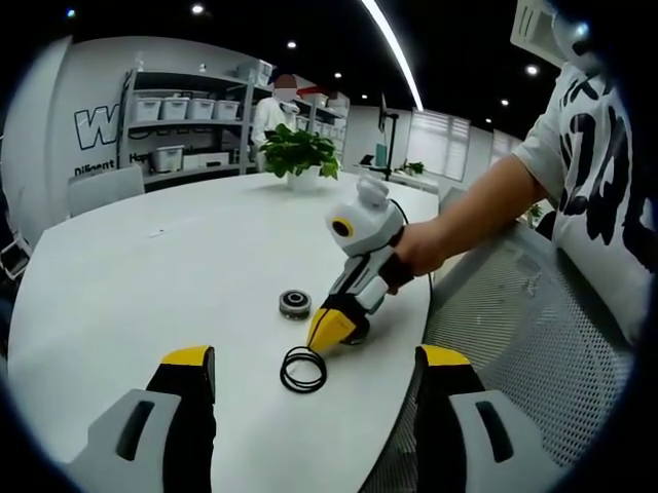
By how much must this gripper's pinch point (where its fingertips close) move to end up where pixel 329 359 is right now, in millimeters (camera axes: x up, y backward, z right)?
(-60, -98, 4)

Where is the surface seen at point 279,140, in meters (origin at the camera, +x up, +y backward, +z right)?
(0.475, -0.848, -0.189)

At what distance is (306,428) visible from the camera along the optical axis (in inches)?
5.46

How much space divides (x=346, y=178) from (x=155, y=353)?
1.646m

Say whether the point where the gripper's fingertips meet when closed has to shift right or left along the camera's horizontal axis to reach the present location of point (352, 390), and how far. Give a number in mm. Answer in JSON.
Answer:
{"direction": "right", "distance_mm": 25}

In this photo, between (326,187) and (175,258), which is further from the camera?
(326,187)

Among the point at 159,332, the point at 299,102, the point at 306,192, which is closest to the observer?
the point at 159,332

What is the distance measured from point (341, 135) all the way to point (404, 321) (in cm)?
478.1

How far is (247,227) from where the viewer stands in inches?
20.33

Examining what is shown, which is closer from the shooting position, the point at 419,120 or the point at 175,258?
the point at 175,258

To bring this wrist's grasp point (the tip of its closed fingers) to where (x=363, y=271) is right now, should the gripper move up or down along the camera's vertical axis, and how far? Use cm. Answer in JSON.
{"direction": "up", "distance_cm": 3.5}

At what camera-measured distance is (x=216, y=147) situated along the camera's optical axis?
2.499 metres

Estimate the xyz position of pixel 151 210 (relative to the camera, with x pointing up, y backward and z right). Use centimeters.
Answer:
(13.8, -57.5, -59.4)

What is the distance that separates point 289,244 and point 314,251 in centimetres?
5.6

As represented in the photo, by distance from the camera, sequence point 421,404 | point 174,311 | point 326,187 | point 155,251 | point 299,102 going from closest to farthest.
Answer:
point 421,404
point 174,311
point 155,251
point 326,187
point 299,102

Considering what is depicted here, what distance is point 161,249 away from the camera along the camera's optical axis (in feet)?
1.195

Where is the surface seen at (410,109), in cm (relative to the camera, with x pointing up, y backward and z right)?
(351.7, -430.3, 220.1)

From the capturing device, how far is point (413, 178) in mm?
3526

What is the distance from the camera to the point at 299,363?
0.205m

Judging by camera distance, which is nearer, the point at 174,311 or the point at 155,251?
the point at 174,311

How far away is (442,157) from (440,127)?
2.556 ft

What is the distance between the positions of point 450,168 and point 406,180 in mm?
2085

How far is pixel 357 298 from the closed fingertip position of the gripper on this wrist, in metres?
0.093

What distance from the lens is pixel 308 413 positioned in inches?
6.03

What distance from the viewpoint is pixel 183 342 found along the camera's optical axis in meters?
0.195

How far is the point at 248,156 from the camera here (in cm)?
249.9

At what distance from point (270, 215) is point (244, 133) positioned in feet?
7.237
